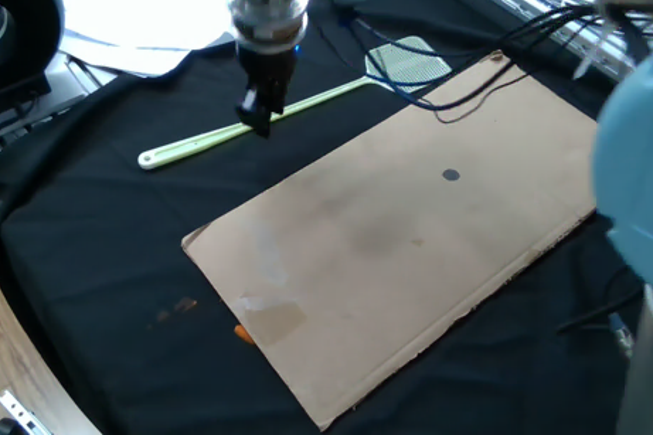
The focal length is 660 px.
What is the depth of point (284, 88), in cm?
85.2
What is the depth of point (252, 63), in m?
0.745
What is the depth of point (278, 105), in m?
0.882
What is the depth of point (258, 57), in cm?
73.5
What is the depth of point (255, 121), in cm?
78.8
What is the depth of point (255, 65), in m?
0.747
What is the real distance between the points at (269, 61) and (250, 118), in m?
0.082
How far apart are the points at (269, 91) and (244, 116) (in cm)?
4.4
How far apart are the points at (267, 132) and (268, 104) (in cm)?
5.7
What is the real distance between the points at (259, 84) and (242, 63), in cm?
3.1
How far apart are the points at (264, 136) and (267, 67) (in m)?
0.134
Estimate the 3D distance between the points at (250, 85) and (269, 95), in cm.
3.4
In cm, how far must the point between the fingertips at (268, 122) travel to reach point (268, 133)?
3.0
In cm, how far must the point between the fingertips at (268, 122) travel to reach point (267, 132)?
3.1
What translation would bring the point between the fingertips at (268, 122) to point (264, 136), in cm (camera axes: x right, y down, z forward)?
-0.3, 2.1, -2.5
